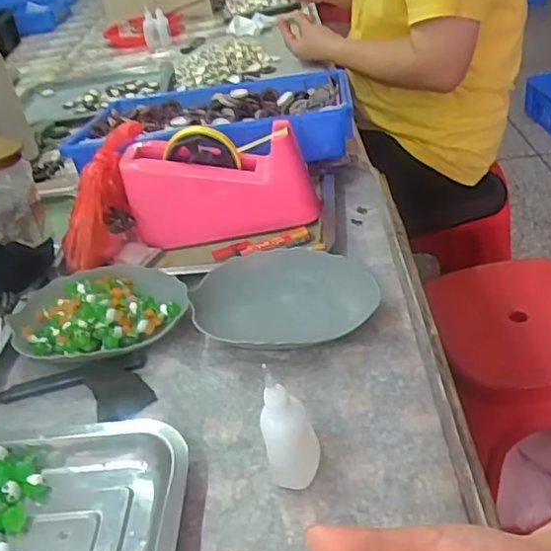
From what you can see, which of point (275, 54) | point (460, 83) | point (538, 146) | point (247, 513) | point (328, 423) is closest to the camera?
point (247, 513)

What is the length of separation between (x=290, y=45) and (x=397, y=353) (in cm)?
74.5

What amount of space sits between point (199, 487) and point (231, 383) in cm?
9.4

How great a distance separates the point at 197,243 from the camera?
64.8 cm

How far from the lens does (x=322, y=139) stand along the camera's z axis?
69.3 cm

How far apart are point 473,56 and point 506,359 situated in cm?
46.7

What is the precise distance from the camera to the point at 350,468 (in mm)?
408

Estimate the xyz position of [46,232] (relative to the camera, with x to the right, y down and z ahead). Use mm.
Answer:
(-269, -51, 690)

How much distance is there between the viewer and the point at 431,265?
162.9 centimetres

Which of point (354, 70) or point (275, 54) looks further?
point (275, 54)

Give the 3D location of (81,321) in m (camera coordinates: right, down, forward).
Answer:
(-0.171, 0.041, 0.518)

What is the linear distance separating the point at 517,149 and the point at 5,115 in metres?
1.738

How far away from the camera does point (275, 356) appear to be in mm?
498

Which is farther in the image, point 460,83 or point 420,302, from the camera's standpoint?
point 460,83

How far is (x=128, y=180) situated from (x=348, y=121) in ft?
0.852

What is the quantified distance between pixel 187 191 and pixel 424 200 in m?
0.618

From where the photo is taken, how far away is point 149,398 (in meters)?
0.486

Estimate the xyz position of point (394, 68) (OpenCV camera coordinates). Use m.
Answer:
(0.189, -0.329, 0.932)

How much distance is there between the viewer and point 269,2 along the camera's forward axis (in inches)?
53.72

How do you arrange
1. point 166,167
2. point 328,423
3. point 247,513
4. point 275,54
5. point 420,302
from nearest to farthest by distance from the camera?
point 247,513 < point 328,423 < point 420,302 < point 166,167 < point 275,54

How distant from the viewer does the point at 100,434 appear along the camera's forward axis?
17.33 inches

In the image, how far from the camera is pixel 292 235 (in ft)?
2.028

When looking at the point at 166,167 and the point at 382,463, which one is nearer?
the point at 382,463
